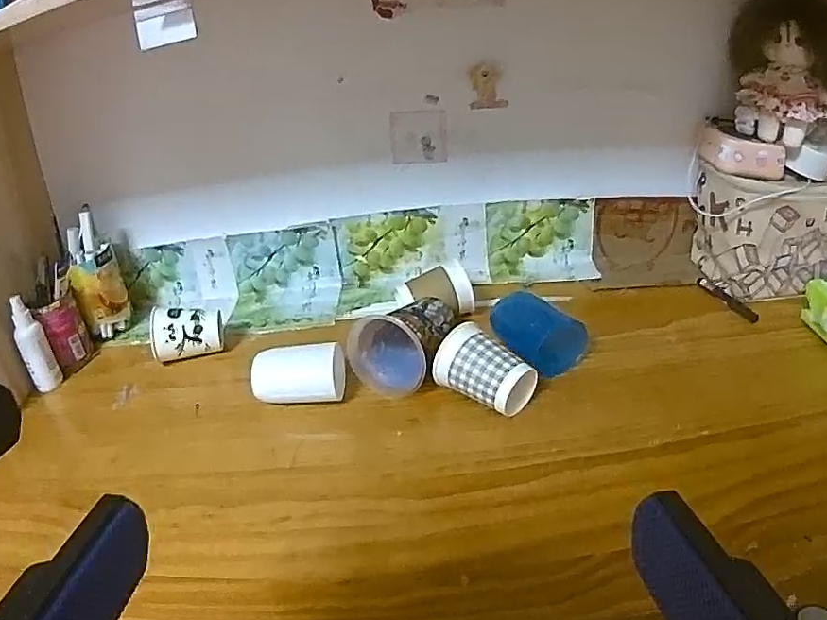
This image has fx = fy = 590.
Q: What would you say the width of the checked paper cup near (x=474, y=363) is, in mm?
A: 60 millimetres.
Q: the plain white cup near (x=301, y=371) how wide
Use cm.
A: 5.9 centimetres.
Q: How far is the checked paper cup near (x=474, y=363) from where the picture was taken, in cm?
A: 55.2 centimetres.
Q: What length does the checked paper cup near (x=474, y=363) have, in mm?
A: 100 millimetres.
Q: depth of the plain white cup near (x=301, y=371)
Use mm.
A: 584 millimetres.
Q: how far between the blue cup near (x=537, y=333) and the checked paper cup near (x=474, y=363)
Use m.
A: 0.087 metres.
